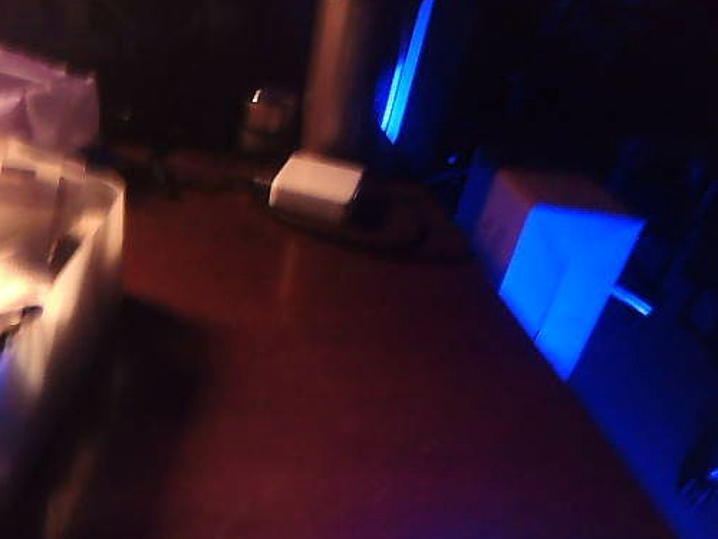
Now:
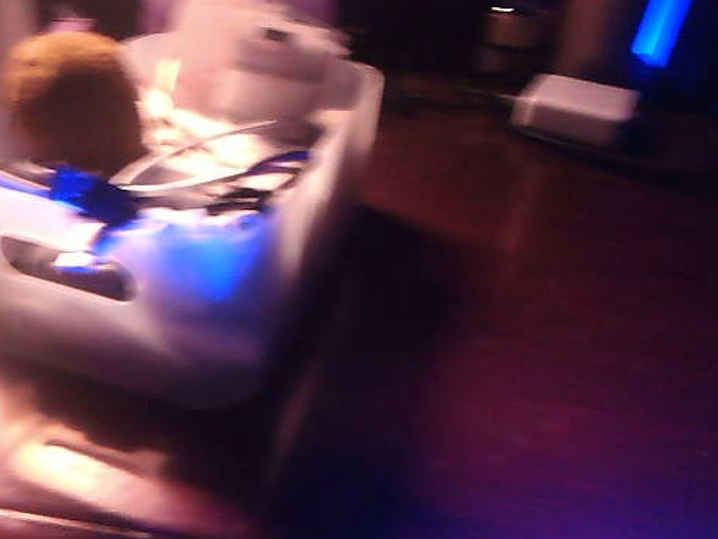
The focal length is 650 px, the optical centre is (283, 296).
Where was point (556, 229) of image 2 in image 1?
[292, 304]
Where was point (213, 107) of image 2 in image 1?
out of view
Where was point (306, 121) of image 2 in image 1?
[54, 238]
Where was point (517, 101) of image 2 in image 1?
[264, 184]
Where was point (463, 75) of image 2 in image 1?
[226, 154]
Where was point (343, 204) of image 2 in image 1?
[95, 311]
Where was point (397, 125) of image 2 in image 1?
[163, 210]
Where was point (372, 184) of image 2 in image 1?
[137, 274]
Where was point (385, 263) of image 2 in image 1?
[144, 354]
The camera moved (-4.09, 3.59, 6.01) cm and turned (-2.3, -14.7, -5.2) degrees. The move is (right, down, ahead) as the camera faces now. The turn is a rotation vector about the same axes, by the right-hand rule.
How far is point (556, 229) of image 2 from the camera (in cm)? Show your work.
In image 1: (292, 304)
Lens distortion: small
With the camera's turn undone = (292, 304) rotated by (2.3, 14.7, 5.2) degrees = (463, 286)
Disparity in x = 463 − 556 = -93 px
Pixels from centre = 463 − 283 = 180 px
Depth = (focal length × move right − pixels from centre × move ahead) / disparity = (650 × (-4.09) − 180 × 6.01) / (-93) = (-2658.5 − 1081.8) / (-93) = -3740.3 / (-93) = 40.2 cm
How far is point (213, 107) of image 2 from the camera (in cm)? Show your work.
In image 1: out of view, so can't triangulate
Depth by eye ≈ 35.0 cm
